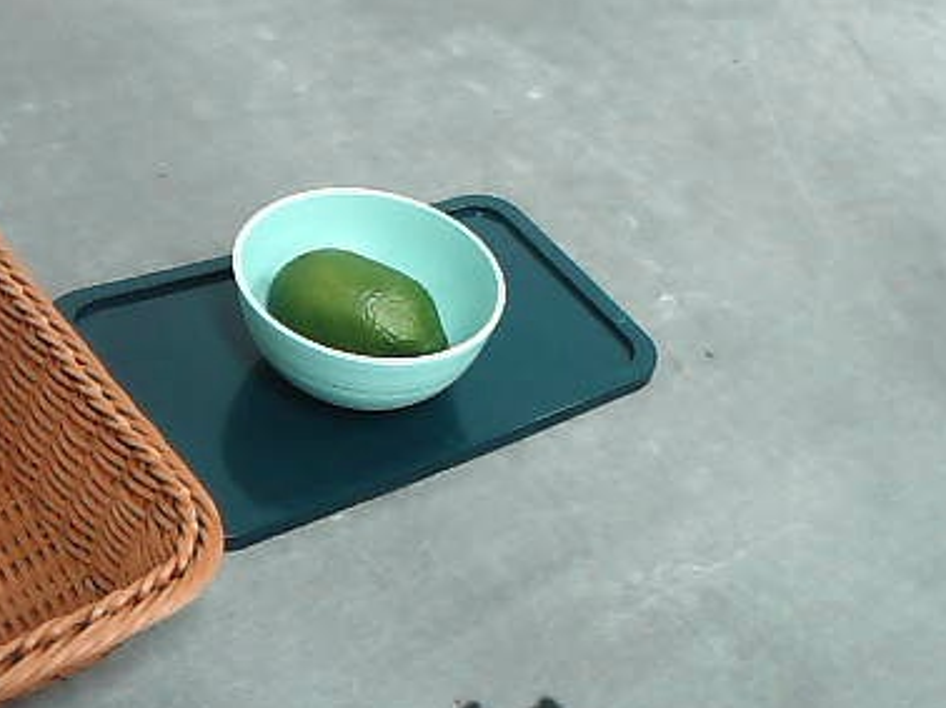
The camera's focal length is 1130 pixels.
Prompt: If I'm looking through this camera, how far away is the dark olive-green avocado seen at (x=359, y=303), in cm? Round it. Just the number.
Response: 50

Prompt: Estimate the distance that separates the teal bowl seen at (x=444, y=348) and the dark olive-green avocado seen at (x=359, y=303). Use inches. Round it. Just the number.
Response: 2

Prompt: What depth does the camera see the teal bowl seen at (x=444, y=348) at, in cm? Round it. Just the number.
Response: 52

